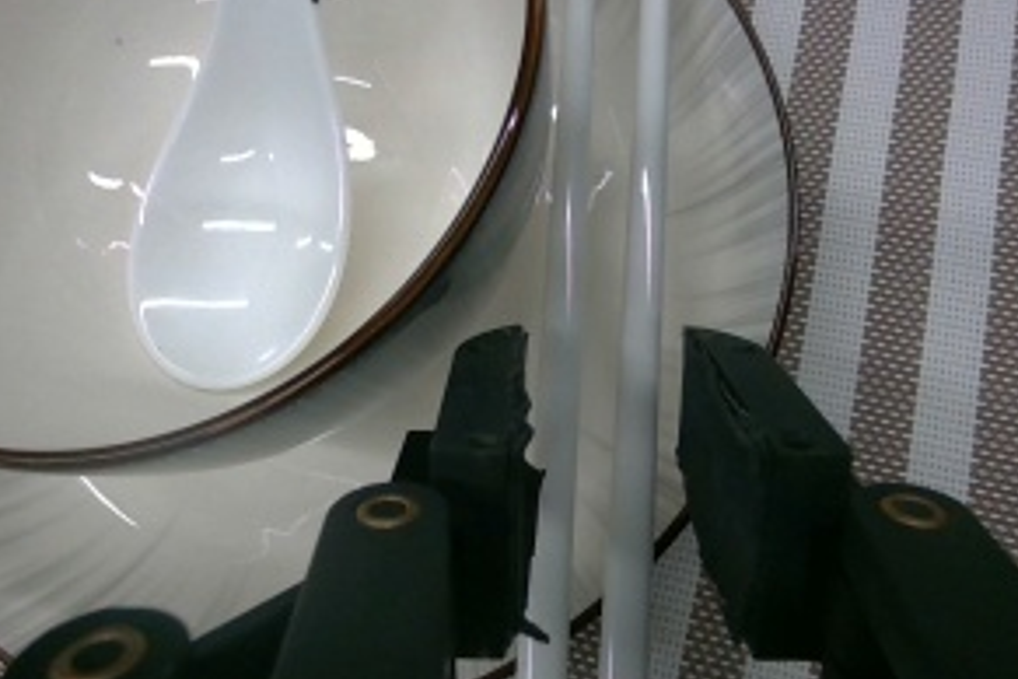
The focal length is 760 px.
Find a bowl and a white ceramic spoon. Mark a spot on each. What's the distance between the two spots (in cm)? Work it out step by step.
Bowl: pixel (5, 36), depth ≈ 13.5 cm
White ceramic spoon: pixel (243, 222), depth ≈ 13.3 cm
Difference in the image plane ≈ 5.5 cm
Depth difference = 13.5 - 13.3 = 0.2 cm
Distance = √(difference in the image plane² + depth difference²) = √(5.5² + 0.2²) = 5.5 cm
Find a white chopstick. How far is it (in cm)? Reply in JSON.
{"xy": [627, 551], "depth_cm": 10.6}
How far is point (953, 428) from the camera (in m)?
0.144
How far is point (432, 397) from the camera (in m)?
0.149
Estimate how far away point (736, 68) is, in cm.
13.8
